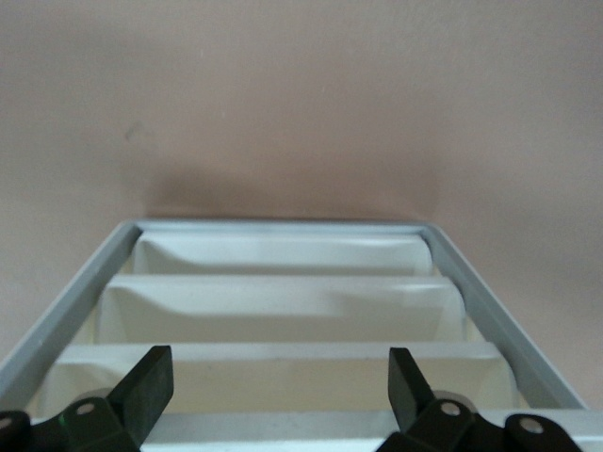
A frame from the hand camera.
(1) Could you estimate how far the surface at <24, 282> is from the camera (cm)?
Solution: approximately 36.3 centimeters
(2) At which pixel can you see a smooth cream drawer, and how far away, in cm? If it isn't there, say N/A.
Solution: <283, 306>, 26.9 centimeters
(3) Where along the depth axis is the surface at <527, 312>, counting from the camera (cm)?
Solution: approximately 40.3 centimeters
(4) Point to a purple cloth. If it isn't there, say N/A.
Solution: N/A
